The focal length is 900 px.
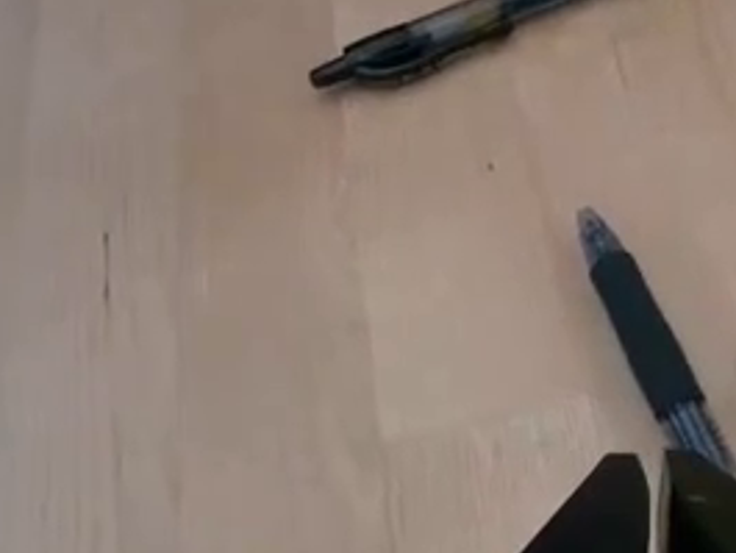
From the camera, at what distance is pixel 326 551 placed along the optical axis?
0.191 meters

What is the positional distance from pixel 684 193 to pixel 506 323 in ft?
0.172

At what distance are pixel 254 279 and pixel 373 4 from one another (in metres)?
0.091

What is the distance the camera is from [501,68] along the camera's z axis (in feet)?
0.788

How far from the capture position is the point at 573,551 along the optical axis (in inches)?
2.86

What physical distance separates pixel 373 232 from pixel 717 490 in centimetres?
14.9

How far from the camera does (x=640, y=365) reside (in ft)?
0.596

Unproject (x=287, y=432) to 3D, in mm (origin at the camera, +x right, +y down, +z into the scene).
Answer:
(-17, 35, 208)

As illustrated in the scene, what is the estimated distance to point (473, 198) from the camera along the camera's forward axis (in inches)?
8.77

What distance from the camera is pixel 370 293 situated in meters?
0.219

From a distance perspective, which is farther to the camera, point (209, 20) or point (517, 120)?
point (209, 20)

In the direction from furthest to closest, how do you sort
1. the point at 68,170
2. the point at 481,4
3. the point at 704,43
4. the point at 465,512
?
the point at 68,170, the point at 481,4, the point at 704,43, the point at 465,512

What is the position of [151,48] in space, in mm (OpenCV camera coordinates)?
(-61, -66, 287)

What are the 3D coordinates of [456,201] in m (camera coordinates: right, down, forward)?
(0.023, -0.018, 0.224)

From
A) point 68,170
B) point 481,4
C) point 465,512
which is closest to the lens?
point 465,512

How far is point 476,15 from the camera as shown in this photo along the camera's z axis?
0.803 feet

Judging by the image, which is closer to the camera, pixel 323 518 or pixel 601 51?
pixel 323 518

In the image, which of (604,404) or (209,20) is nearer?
(604,404)

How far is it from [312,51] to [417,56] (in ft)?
0.112

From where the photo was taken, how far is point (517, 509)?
0.180 m

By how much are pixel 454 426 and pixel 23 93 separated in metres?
0.176

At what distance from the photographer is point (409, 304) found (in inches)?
8.41
